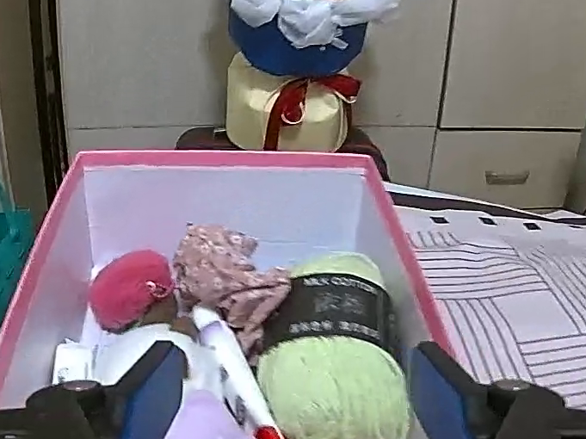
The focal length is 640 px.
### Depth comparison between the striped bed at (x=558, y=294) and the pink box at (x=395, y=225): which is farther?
striped bed

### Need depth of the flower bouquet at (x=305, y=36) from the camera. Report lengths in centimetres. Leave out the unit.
83.1

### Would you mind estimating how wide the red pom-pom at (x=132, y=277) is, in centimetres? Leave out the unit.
6.4

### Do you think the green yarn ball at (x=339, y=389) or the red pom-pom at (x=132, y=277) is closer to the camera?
green yarn ball

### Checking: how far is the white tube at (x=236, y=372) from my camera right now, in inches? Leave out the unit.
13.6

